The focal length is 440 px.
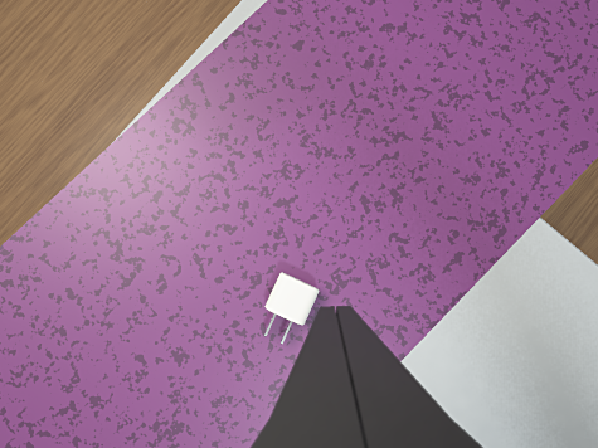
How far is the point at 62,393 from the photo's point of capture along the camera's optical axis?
314 mm

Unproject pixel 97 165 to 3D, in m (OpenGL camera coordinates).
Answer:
(-0.151, 0.044, -0.325)

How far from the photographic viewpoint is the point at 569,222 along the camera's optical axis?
1097 mm

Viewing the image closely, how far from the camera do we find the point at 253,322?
32.3 cm

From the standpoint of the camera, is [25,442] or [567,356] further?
[567,356]

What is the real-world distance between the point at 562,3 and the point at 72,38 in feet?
3.59

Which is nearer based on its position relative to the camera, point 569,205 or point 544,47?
point 544,47

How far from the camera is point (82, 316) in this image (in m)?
0.32

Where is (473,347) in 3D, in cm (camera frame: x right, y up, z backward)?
(13.1, -9.3, -32.9)

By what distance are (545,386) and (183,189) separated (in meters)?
0.31

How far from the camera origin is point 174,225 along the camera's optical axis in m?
0.32

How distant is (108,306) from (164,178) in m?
0.10

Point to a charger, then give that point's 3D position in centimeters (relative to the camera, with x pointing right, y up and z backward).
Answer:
(291, 301), at (-0.5, -5.4, -30.4)

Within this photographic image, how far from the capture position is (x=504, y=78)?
1.124 feet

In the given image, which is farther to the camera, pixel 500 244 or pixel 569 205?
pixel 569 205

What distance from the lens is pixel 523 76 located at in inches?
13.52

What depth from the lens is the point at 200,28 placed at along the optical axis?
3.563 ft

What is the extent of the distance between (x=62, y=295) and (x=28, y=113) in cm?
94.0
